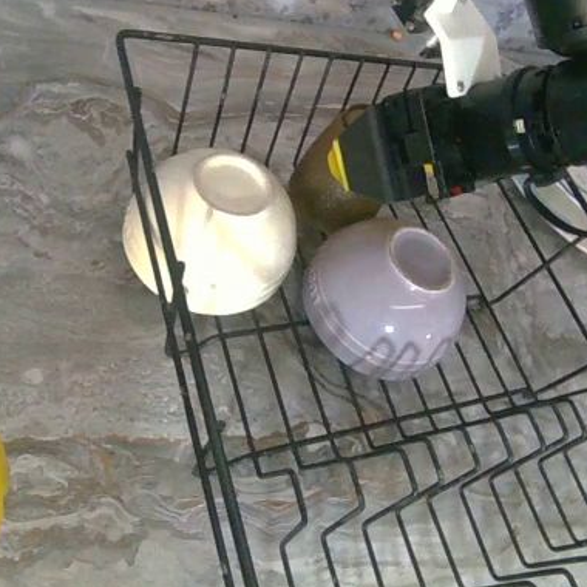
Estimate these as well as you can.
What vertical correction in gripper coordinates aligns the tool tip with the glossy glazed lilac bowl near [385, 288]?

Down 11.8 cm

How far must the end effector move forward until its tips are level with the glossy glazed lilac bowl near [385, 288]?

25.5 cm

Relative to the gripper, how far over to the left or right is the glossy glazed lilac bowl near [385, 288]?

Right 4.9 cm

